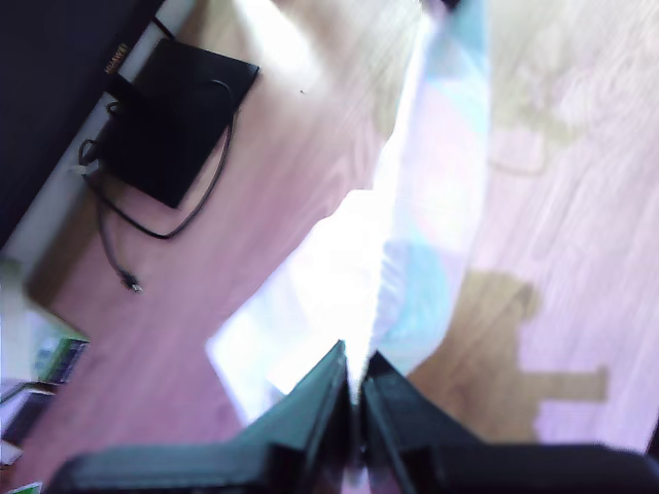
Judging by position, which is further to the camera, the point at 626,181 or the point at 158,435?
the point at 158,435

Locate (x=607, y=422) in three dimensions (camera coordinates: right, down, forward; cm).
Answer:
(16.8, 10.5, 29.0)

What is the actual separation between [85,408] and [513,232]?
0.425m

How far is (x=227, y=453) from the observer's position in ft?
0.188

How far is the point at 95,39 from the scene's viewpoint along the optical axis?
0.409 m

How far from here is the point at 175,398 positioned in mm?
419

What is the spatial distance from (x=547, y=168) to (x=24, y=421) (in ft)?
1.756

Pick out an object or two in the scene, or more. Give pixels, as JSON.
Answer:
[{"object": "loose cable", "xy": [165, 237]}, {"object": "towel", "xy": [412, 206]}]

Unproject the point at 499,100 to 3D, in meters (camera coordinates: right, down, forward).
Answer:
(0.135, -0.126, 0.387)

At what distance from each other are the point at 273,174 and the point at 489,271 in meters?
0.228

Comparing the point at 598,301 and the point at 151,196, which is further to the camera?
the point at 151,196

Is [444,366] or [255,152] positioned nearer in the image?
[444,366]

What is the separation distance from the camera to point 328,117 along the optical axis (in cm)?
45.5

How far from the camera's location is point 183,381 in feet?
1.384

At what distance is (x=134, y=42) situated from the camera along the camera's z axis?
435mm

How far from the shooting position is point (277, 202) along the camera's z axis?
0.447 metres

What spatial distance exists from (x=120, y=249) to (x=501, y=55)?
1.396 feet

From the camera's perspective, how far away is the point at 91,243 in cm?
53.2
